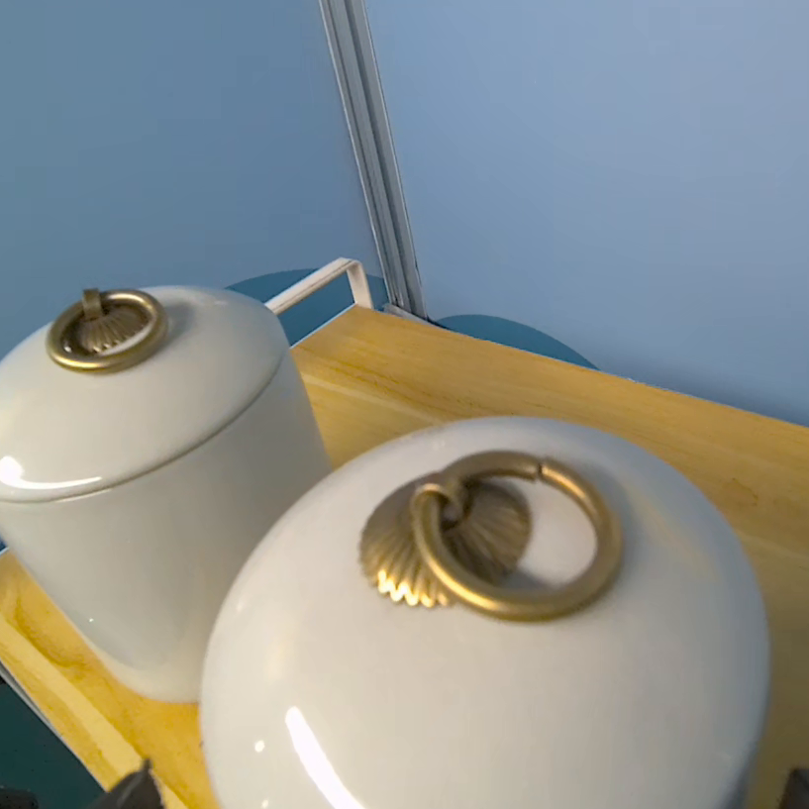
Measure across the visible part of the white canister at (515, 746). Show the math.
Real size ~ 6.5 cm
Edges: (206, 675), (744, 799)
Size in pixels = sqrt((744 - 206)**2 + (799 - 675)**2) = 552 px
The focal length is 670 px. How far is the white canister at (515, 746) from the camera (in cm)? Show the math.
Distance = focal length * real size / size in pixels = 670 * 6.5 / 552 = 7.9 cm
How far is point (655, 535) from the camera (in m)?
0.083
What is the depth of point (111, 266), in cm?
64.6
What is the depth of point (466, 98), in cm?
62.3
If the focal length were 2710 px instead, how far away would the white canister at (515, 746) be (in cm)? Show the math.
Distance = focal length * real size / size in pixels = 2710 * 6.5 / 552 = 31.9 cm
